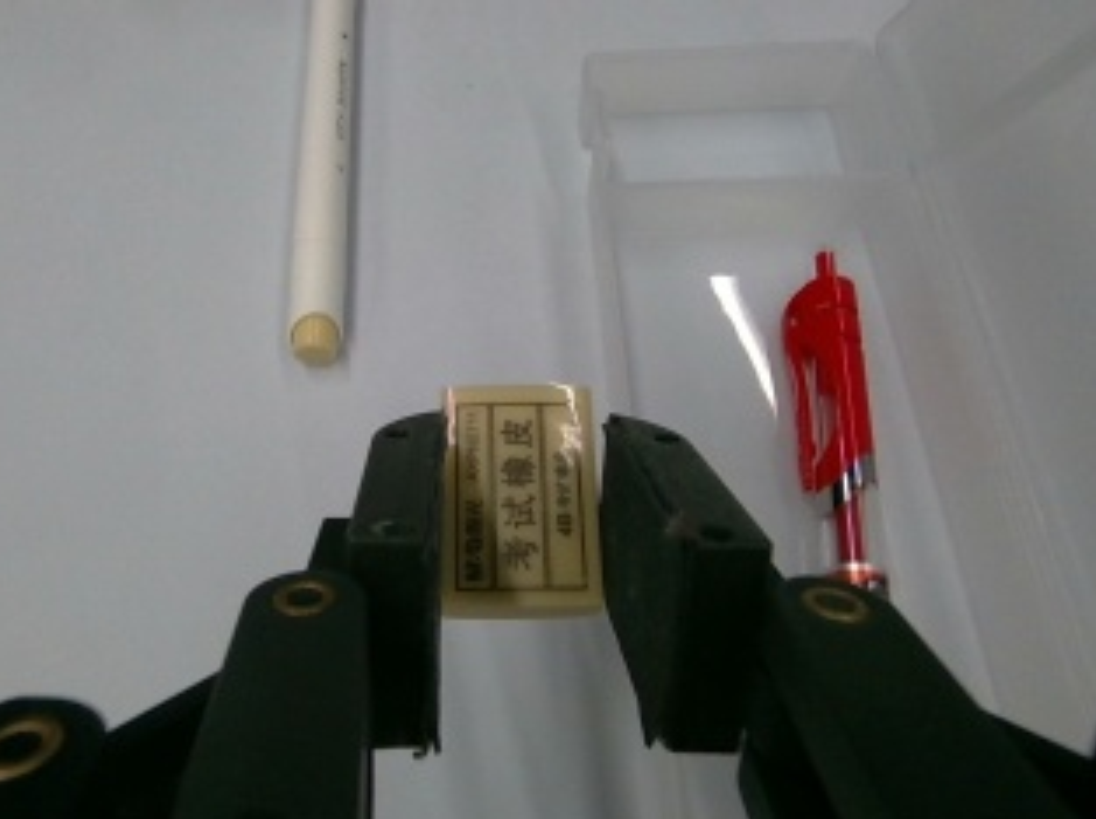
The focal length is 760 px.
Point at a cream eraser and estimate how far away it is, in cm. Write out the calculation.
Position in the image: (523, 558)
Edges: (521, 386), (521, 617)
Size in the image = 617 − 386 = 231 px
Real size ≈ 2.7 cm
Depth = focal length × real size / size in the image = 760 × 2.7 / 231 = 8.9 cm
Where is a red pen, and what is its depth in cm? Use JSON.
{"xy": [821, 313], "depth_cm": 16.8}
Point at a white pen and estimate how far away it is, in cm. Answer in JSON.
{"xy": [320, 187], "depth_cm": 19.0}
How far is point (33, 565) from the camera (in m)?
0.17
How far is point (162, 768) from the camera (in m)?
0.06
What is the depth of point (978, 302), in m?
0.18
